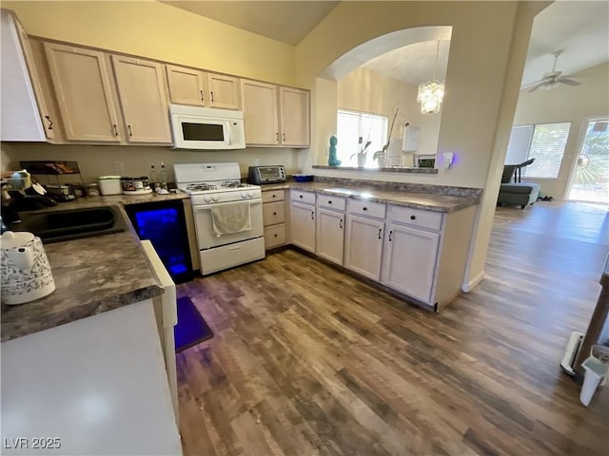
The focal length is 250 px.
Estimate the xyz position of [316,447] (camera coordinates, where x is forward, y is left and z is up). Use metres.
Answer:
(1.17, -0.05, -1.01)

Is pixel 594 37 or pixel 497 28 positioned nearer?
pixel 497 28

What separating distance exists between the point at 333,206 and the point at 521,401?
1.97m

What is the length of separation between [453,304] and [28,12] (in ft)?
14.3

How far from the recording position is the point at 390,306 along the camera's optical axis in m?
2.22

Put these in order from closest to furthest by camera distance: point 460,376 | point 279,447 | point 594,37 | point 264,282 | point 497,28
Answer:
point 279,447 < point 460,376 < point 497,28 < point 264,282 < point 594,37

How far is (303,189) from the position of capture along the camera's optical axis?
3031 millimetres

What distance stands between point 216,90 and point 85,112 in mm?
1227

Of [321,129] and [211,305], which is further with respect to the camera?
[321,129]

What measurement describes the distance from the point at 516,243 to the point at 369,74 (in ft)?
12.5

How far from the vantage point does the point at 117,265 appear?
0.86 metres

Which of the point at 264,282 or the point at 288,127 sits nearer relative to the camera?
the point at 264,282

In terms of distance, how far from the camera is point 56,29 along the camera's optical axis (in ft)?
7.23

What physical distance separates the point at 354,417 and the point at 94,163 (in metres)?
3.13

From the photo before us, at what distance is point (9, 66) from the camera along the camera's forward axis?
1.78 m

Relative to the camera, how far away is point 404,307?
2201 mm

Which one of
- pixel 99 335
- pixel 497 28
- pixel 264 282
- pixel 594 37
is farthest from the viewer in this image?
pixel 594 37

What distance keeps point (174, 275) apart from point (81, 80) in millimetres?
1894

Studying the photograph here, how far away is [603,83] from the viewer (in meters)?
6.06

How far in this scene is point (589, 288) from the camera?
243 cm

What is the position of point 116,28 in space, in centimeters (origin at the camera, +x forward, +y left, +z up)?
(243, 180, 191)

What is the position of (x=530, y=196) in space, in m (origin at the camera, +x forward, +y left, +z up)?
(5.84, -5.19, 0.73)

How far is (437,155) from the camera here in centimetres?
232
